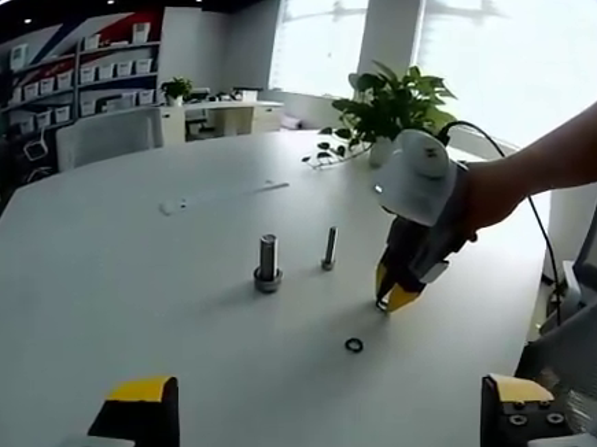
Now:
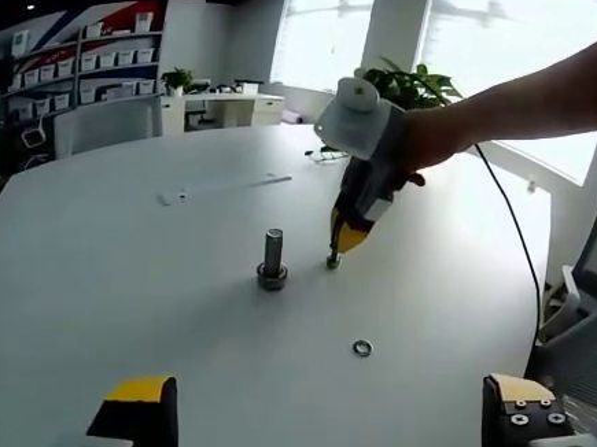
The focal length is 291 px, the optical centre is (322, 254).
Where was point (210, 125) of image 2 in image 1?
[211, 134]
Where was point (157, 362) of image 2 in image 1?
[158, 364]
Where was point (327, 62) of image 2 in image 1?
[323, 67]
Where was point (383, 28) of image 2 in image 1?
[378, 31]
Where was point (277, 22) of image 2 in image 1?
[274, 29]
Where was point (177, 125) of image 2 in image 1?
[178, 135]
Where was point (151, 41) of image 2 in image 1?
[149, 52]
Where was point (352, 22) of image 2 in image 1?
[346, 26]
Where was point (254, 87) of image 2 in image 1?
[253, 94]
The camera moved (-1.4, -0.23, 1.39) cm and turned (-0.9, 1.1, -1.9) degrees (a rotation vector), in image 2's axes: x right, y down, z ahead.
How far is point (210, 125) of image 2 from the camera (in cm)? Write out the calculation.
In image 1: (211, 134)
Lens distortion: too large to triangulate
Depth by eye ≈ 300.1 cm
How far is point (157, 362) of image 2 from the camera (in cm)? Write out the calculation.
In image 1: (158, 364)
Lens distortion: too large to triangulate
Depth by eye ≈ 21.9 cm
